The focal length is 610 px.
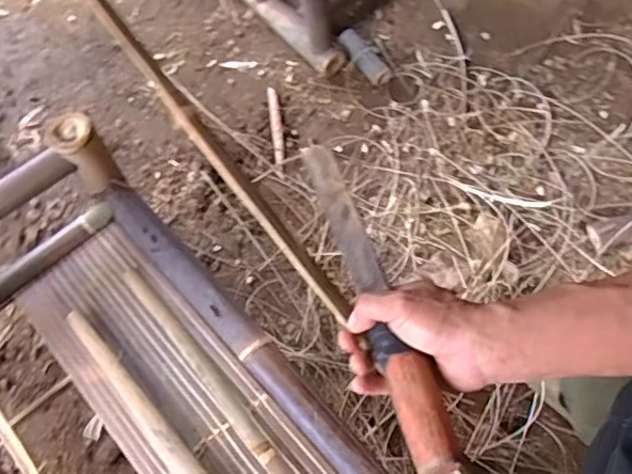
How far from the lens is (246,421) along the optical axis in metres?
1.02

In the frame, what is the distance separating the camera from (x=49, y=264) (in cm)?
115.6

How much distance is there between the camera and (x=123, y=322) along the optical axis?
110.8cm

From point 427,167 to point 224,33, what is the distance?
0.71m

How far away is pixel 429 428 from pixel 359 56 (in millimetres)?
1400

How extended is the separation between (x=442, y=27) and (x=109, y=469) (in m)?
1.42

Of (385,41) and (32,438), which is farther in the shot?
(385,41)

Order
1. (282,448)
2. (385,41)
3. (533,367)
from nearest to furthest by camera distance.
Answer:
1. (533,367)
2. (282,448)
3. (385,41)

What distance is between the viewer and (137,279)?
1146 mm

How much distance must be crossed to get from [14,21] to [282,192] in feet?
3.16

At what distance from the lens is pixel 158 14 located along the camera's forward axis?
70.41 inches

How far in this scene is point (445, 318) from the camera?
421 millimetres

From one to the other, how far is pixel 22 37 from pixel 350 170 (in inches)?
40.30

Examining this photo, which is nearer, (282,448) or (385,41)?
(282,448)

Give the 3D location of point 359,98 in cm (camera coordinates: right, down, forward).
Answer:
(11.8, -37.7, 165.3)

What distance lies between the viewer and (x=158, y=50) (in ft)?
5.64

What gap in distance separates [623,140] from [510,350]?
4.318 ft

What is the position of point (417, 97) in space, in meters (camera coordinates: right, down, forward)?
(0.278, -0.379, 1.644)

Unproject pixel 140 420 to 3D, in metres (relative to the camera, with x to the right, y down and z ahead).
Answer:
(-0.290, 0.302, 1.011)

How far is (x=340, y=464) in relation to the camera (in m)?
0.99

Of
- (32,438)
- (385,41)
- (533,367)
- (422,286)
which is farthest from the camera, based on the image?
(385,41)

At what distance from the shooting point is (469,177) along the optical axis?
1.53 metres
